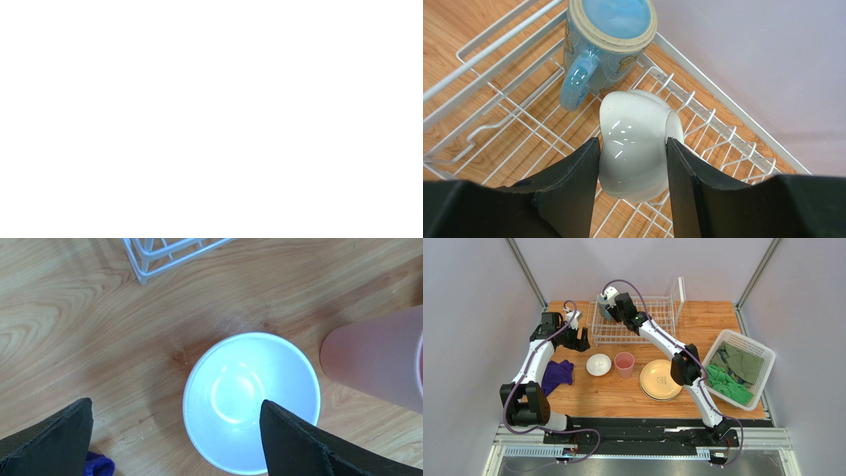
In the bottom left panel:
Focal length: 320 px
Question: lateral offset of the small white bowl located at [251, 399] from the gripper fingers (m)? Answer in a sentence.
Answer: It's 0.070 m right.

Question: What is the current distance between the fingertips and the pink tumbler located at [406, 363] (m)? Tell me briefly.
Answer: Something like 0.163 m.

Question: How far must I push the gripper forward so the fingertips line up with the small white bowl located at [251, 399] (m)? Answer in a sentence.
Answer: The small white bowl located at [251, 399] is 0.093 m ahead.

